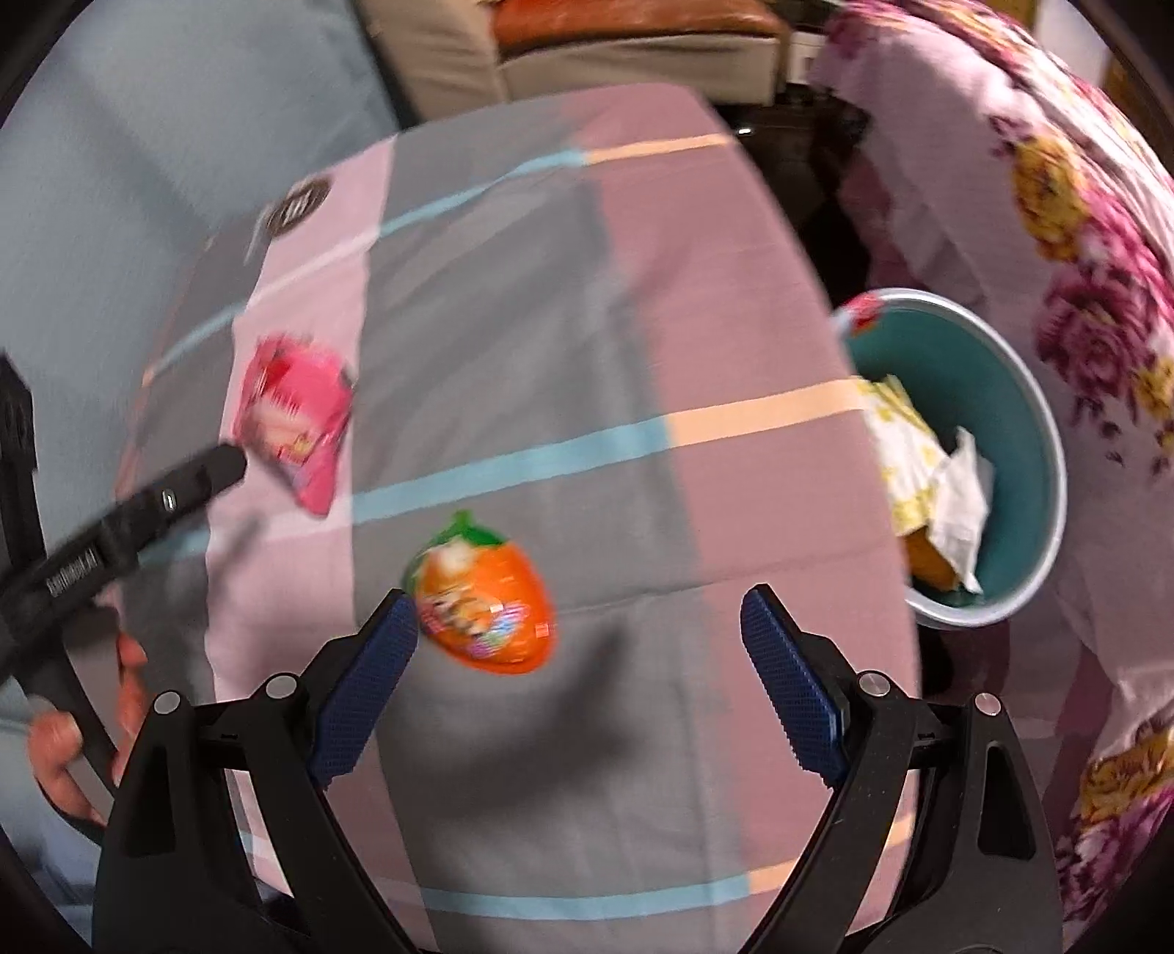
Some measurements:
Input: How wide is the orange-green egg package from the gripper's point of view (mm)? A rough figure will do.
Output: 65 mm
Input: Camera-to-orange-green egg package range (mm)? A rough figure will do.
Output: 160 mm
